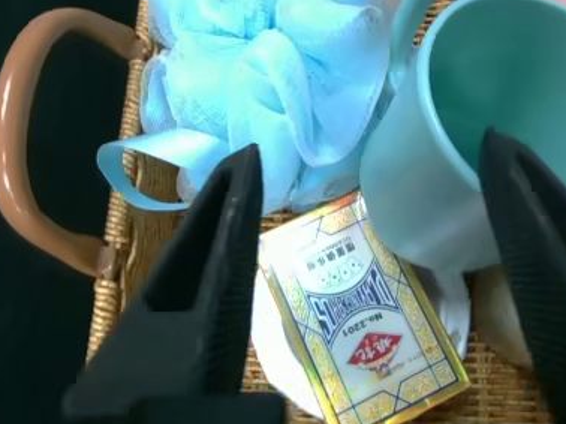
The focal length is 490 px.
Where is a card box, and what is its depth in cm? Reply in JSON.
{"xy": [363, 316], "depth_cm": 20.8}
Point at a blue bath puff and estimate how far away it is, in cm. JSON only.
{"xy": [250, 39], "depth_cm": 20.3}
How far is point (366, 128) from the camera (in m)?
0.205
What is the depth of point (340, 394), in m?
0.202
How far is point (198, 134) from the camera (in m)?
0.197
